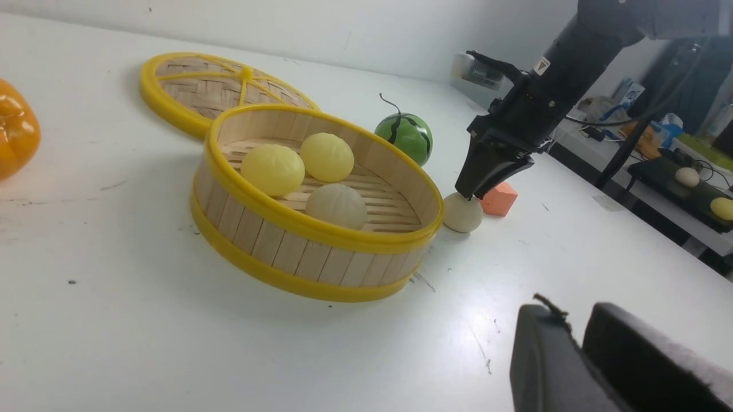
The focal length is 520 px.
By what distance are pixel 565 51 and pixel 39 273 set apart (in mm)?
456

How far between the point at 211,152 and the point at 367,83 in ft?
1.954

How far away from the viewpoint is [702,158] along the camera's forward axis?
1.658 m

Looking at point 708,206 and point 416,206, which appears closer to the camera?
point 416,206

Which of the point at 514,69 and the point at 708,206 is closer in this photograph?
the point at 514,69

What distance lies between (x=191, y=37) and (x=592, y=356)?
2.601 ft

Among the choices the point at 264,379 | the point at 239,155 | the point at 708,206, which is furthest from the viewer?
the point at 708,206

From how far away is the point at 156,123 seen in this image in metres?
0.537

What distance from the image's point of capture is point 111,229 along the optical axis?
0.387 meters

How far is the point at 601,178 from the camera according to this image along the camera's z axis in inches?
43.86

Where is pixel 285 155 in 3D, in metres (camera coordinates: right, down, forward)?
(-0.074, -0.050, 0.457)

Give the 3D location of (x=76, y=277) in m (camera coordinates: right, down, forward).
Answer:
(-0.191, 0.043, 0.340)

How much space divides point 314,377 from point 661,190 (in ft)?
3.605

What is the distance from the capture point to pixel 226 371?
32.5cm

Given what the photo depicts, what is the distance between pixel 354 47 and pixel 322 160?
542 millimetres

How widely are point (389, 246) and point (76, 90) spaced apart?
371 millimetres

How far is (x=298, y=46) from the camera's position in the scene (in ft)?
2.941

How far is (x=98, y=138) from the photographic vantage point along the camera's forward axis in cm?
47.4

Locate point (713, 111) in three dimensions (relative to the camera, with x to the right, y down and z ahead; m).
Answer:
(1.181, -0.346, 1.782)

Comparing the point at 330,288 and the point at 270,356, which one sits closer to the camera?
the point at 270,356

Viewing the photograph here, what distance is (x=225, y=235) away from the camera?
0.406 meters

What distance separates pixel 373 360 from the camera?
0.381 m

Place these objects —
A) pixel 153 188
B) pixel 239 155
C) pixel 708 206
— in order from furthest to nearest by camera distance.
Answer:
pixel 708 206 → pixel 239 155 → pixel 153 188
